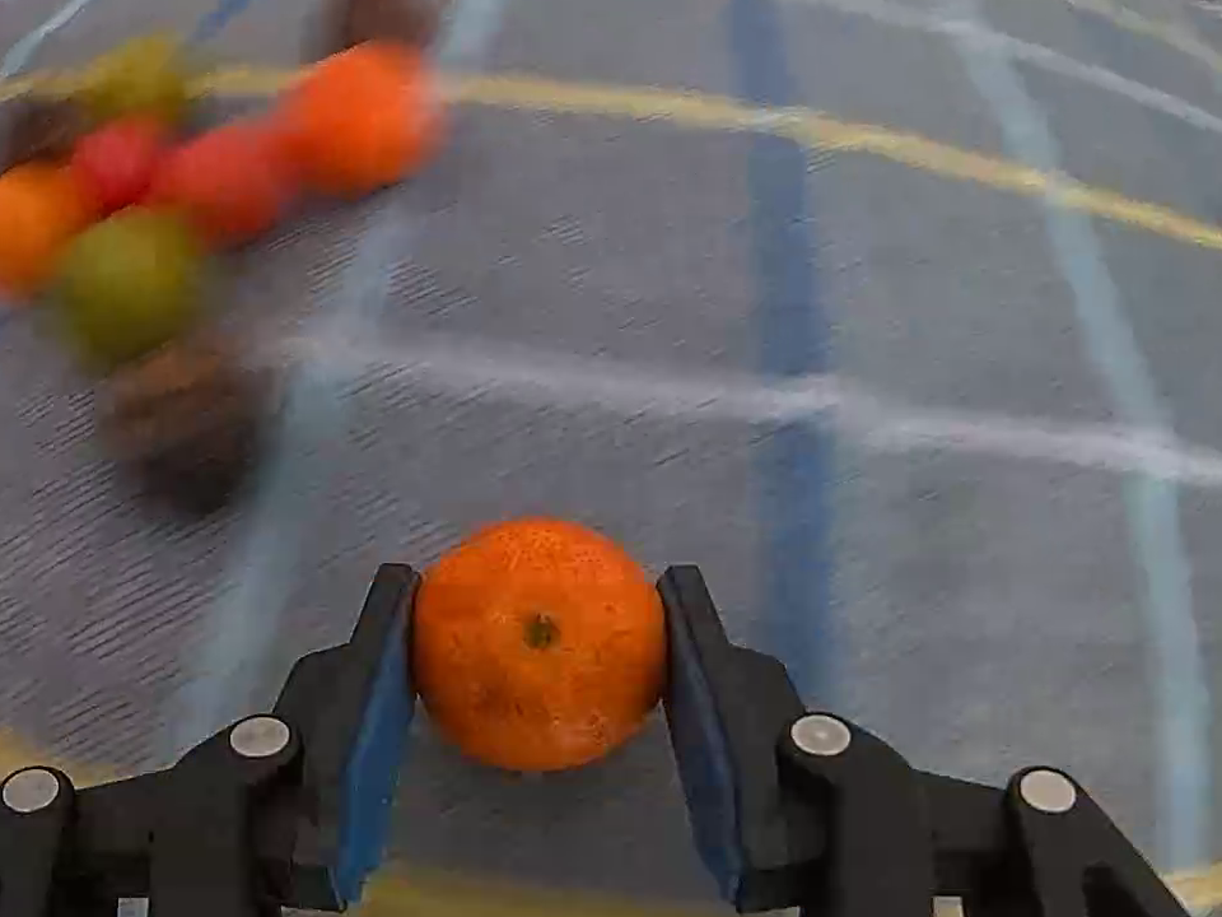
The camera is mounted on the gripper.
Operator: Would a 22 mm gap between the fingers be wide enough for the orange fruit at (539, 651)? True or false?
Robot: false
Operator: i need to know: does the green fruit at (129, 289) go farther from the camera or closer to the camera when it's moved to the orange fruit at (539, 651)?
Robot: closer
Operator: Imagine someone sliding the green fruit at (129, 289) over to the orange fruit at (539, 651). Right or left, in the image?
Robot: right
